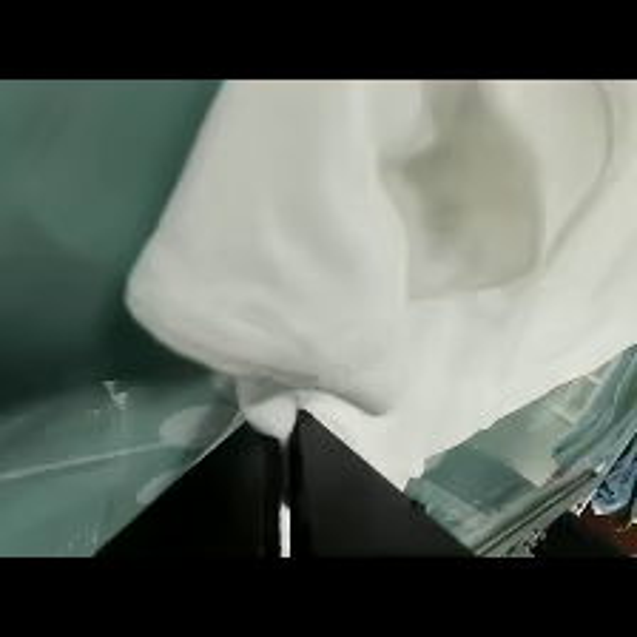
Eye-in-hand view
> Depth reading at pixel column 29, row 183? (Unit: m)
About 0.112 m.
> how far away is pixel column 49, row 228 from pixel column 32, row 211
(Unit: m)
About 0.004 m.
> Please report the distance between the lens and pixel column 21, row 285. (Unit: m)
About 0.120 m.
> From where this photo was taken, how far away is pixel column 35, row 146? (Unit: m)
About 0.109 m.
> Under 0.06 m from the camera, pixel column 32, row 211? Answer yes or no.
No.
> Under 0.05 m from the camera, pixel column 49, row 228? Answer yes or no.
No.
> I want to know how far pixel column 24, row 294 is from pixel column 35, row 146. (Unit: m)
About 0.027 m.
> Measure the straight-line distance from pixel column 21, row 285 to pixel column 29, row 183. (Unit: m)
About 0.019 m.
